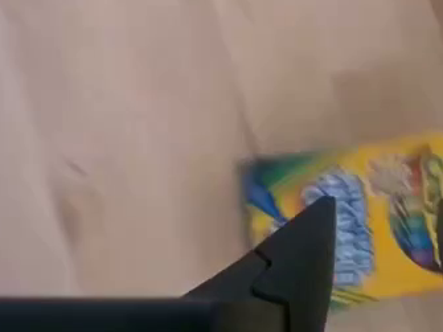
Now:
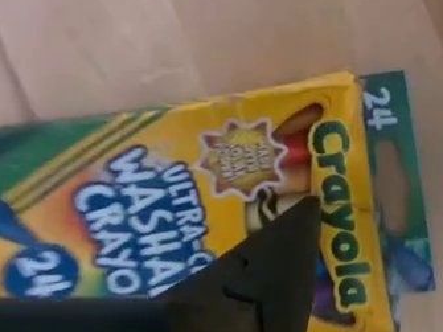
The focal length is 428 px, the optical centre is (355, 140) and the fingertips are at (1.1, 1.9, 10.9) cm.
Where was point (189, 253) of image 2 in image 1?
[356, 226]
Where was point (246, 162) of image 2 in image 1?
[389, 176]
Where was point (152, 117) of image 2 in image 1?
[344, 150]
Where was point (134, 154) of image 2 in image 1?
[332, 169]
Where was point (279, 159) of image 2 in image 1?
[406, 175]
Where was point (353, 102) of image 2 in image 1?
out of view
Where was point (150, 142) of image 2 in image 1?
[341, 163]
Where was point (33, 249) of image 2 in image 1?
[277, 220]
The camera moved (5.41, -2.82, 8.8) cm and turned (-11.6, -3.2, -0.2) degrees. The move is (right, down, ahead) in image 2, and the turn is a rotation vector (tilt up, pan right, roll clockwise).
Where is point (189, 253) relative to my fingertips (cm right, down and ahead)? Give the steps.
Same point in image 1: (356, 226)
Lens distortion: small
Without the rotation = (356, 226) rotated by (11.6, 3.2, 0.2) degrees = (380, 138)
Parallax in x = 380 − 189 = 191 px
Pixels from centre = 380 − 355 = 25 px
Depth = (focal length × move right − pixels from centre × move ahead) / parallax = (428 × 5.41 − 25 × 8.8) / 191 = (2315.48 − 220) / 191 = 2095.48 / 191 = 11.0 cm
Right of the camera = (x − centre x) × depth / focal length = (189 − 355) × 11.0 / 428 = -4.3 cm
Down from the camera = (y − centre y) × depth / focal length = (253 − 140) × 11.0 / 428 = 2.9 cm
Offset = (right, down, depth) − fingertips = (-4.3, 2.9, 11.0) − (1.1, 1.9, 10.9) = (-5.4, 1.0, 0.1) cm
Between the fingers? no
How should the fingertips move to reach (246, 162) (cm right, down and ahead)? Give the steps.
Same point in image 1: (389, 176)
Lens distortion: small
Without the rotation = (389, 176) rotated by (11.6, 3.2, 0.2) degrees = (413, 89)
Parallax in x = 413 − 246 = 167 px
Pixels from centre = 413 − 355 = 58 px
Depth = (focal length × move right − pixels from centre × move ahead) / parallax = (428 × 5.41 − 58 × 8.8) / 167 = (2315.48 − 510.4) / 167 = 1805.08 / 167 = 10.8 cm
Right of the camera = (x − centre x) × depth / focal length = (246 − 355) × 10.8 / 428 = -2.8 cm
Down from the camera = (y − centre y) × depth / focal length = (162 − 140) × 10.8 / 428 = 0.6 cm
Offset = (right, down, depth) − fingertips = (-2.8, 0.6, 10.8) − (1.1, 1.9, 10.9) = (-3.9, -1.3, -0.1) cm
Between the fingers? maybe
